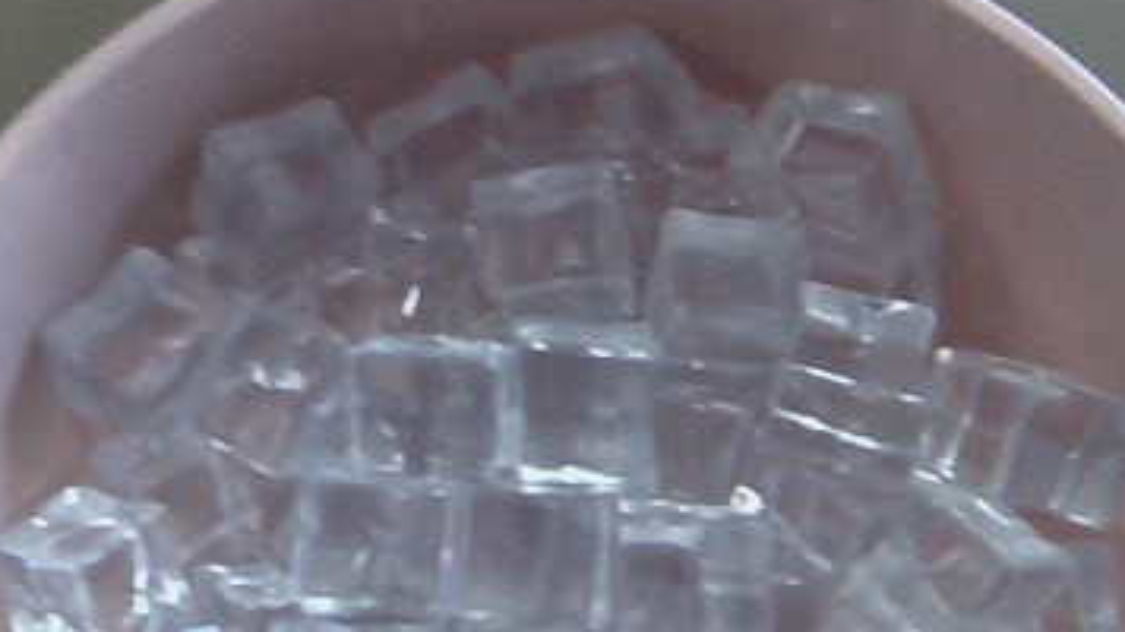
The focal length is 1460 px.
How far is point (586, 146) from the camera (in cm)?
23.6
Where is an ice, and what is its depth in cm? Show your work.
Position in the image: (83, 567)
Edges: (7, 594), (161, 547)
Size in the image = √((161 − 7)² + (594 − 547)²) = 161 px
Real size ≈ 2.6 cm
Distance from the camera = focal length × real size / size in the image = 1460 × 2.6 / 161 = 23.6 cm
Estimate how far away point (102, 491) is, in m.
0.241
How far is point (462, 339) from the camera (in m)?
0.232
